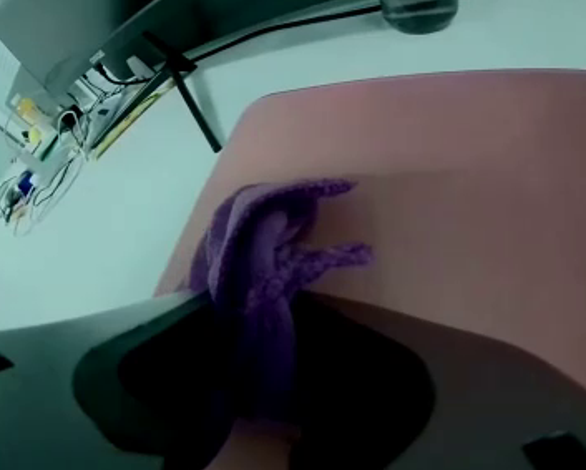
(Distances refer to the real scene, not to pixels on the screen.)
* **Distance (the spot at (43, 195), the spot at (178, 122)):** 0.380 m.
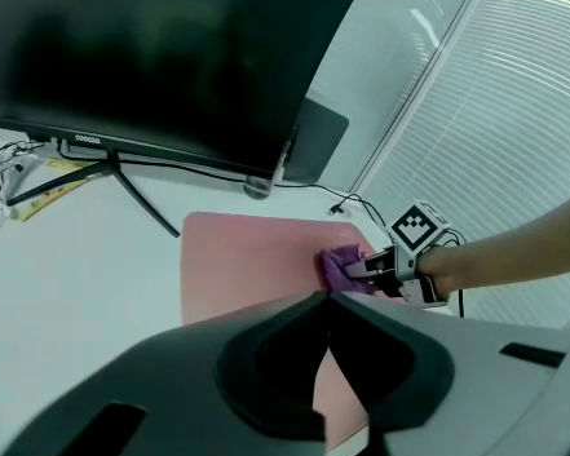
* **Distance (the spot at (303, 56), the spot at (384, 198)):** 0.585 m.
